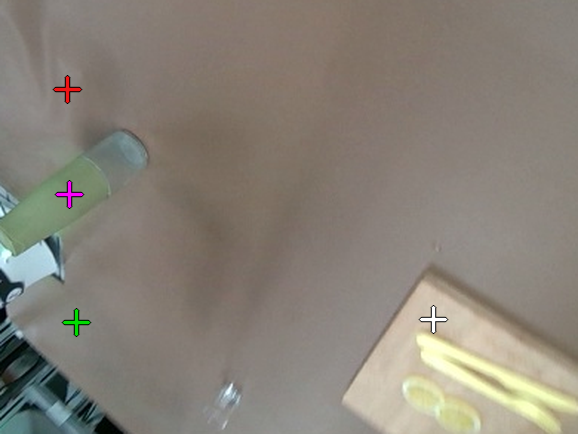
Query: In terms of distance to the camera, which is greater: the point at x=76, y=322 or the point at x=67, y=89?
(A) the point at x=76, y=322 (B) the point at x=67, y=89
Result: (A) the point at x=76, y=322
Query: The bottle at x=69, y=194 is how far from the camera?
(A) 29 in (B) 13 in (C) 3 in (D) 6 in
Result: (A) 29 in
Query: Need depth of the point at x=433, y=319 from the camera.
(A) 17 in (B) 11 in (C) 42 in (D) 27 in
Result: (D) 27 in
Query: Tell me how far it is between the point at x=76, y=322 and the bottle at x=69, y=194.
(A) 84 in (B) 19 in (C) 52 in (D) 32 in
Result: (D) 32 in
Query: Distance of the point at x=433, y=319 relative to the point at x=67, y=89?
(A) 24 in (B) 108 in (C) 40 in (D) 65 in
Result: (A) 24 in
